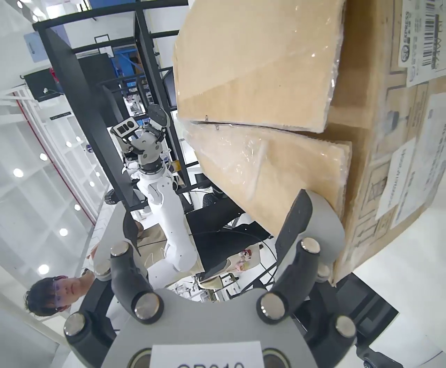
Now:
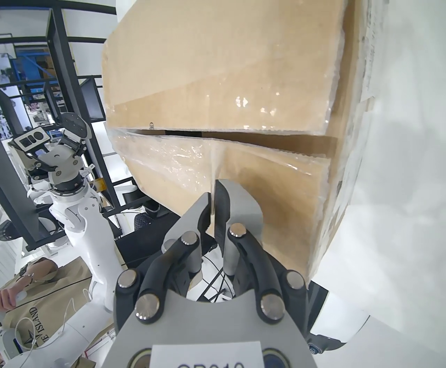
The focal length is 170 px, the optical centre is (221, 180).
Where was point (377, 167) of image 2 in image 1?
out of view
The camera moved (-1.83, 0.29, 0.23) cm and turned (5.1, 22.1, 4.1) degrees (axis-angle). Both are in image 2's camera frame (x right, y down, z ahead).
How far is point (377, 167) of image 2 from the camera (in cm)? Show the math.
Match in image 1: out of view, so can't triangulate
Estimated depth ≈ 19.7 cm
